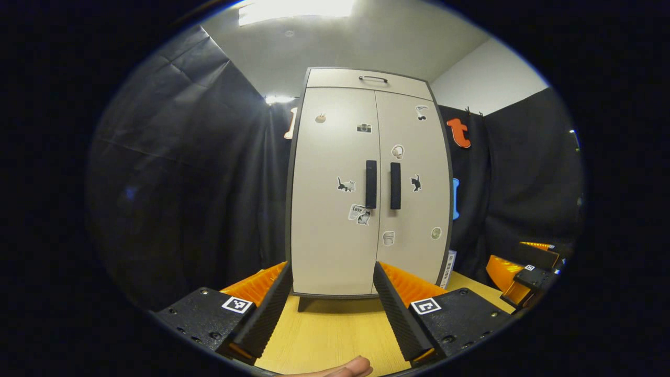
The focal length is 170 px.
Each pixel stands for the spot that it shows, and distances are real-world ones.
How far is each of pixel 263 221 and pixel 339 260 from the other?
0.747 m

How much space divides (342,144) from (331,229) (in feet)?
0.873

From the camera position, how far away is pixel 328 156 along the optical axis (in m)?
0.449

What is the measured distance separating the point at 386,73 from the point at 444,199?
0.593 m

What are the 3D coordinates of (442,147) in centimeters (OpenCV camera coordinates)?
(37.3, -16.7, 47.4)

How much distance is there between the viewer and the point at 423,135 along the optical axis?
18.71 inches

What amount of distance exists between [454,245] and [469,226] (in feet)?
0.685

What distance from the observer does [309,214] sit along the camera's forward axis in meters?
0.440

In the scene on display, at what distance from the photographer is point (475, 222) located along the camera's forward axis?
0.988m

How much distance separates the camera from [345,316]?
42.1 centimetres

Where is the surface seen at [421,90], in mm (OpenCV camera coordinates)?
(342, -444, 479)

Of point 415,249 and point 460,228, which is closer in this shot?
point 415,249

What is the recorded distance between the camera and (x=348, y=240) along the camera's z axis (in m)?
0.427

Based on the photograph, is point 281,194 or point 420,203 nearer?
point 420,203

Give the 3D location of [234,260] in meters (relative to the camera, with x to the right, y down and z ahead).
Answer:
(-0.616, 0.490, 0.817)

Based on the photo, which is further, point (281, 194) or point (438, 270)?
point (281, 194)

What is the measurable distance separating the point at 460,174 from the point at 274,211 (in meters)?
1.381

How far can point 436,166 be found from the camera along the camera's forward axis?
1.539ft

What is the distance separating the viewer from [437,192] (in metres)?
0.465

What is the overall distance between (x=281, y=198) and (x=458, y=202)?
1.269 m

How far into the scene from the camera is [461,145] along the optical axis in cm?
101.8
